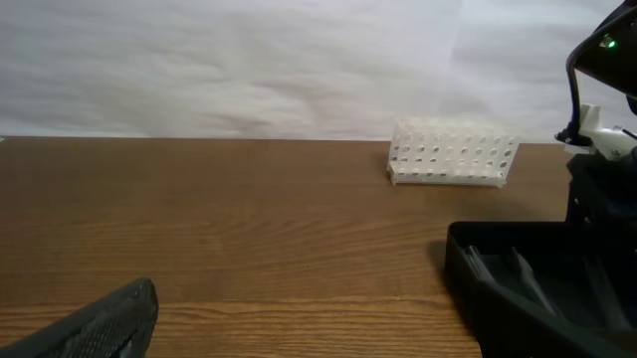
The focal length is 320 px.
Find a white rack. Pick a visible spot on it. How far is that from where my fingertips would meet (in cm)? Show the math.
Where the fingertips would meet: pixel (312, 298), depth ≈ 9.7 cm
White rack: pixel (443, 153), depth ≈ 47.4 cm
Ahead = object depth − fingertip depth = 47.4 − 9.7 = 37.7 cm
Right of the fingertips ≈ 19.3 cm
Down from the fingertips ≈ -7.5 cm
Straight-line distance = √(ahead² + right² + down²) = √(37.7² + 19.3² + (-7.5)²) = 43.0 cm
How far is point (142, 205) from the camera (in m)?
0.432
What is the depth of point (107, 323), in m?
0.075
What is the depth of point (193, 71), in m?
0.578
